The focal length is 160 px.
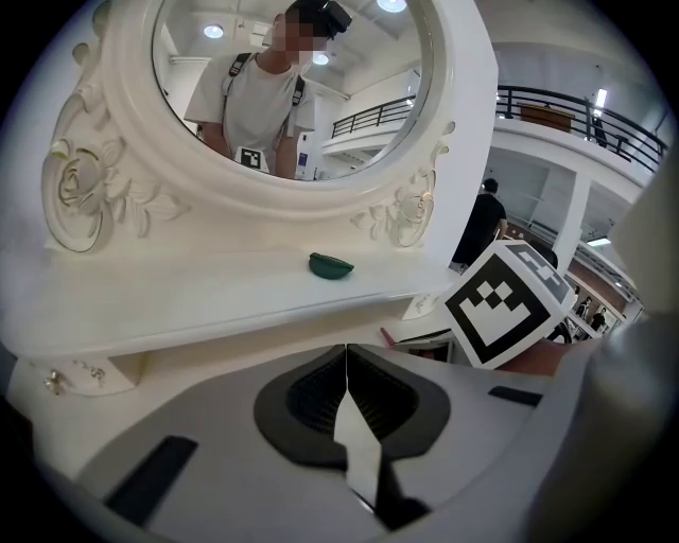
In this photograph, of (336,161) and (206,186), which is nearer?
(206,186)

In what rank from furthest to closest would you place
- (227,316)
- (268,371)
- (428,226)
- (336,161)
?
1. (336,161)
2. (428,226)
3. (227,316)
4. (268,371)

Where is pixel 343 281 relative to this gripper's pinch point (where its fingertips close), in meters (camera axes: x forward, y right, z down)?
(0.077, -0.005, -0.039)

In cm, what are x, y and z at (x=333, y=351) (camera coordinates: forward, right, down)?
(9.6, -0.5, 5.2)

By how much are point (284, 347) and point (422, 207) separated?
0.36 meters

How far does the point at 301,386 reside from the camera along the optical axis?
0.204 feet

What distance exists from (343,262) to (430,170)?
27.8 centimetres

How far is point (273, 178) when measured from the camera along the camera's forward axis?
0.15 m

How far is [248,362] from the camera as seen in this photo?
0.500 feet

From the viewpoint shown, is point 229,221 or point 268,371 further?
point 229,221

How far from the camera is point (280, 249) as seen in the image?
208mm

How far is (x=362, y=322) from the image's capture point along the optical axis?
25.8 centimetres

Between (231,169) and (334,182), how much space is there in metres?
0.12

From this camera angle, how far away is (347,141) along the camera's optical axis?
3.33 m

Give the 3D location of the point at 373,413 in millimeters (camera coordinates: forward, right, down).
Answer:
(77, 20, 87)

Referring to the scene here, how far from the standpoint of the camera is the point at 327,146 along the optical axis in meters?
3.72

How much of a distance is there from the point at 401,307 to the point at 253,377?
264mm

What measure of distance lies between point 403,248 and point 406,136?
232 millimetres

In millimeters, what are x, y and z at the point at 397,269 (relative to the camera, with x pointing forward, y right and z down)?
(266, 97, 1)

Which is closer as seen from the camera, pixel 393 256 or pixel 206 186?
pixel 206 186

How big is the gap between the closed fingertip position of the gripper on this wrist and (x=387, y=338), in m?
0.15

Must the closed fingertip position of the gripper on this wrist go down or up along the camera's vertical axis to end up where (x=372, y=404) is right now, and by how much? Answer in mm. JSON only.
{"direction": "down", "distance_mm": 27}

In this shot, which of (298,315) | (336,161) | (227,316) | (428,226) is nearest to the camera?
(227,316)

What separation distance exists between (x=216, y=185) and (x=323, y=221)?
0.14m

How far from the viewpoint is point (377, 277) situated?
0.22 m

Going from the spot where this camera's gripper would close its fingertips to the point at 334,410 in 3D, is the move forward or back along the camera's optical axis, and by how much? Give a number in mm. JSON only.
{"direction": "back", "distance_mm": 25}

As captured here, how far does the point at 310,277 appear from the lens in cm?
17.6
